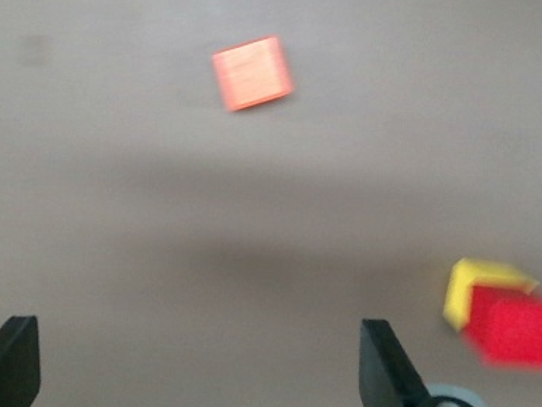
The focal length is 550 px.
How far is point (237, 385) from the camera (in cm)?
51.2
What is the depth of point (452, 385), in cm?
51.0
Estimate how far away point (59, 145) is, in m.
0.50
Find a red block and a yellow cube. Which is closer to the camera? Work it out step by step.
Red block: at (514, 326), depth: about 40.2 cm
Yellow cube: at (470, 272), depth: about 47.8 cm
Comparison: 40.2 < 47.8
Answer: red block
